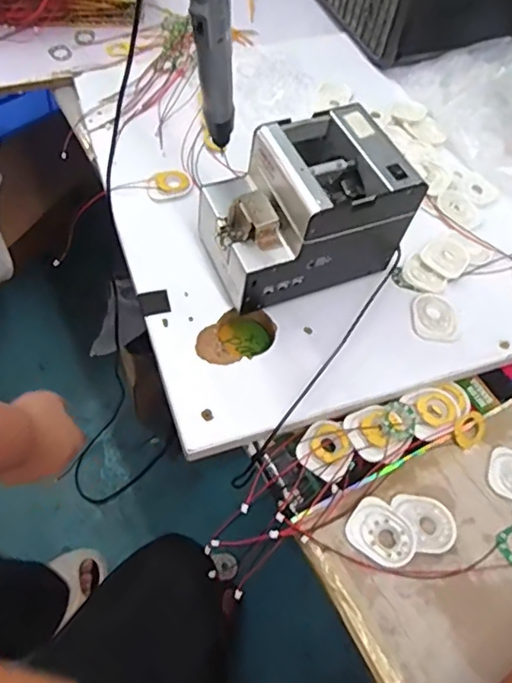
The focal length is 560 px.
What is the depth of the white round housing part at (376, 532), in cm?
50.1
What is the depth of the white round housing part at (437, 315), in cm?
60.7
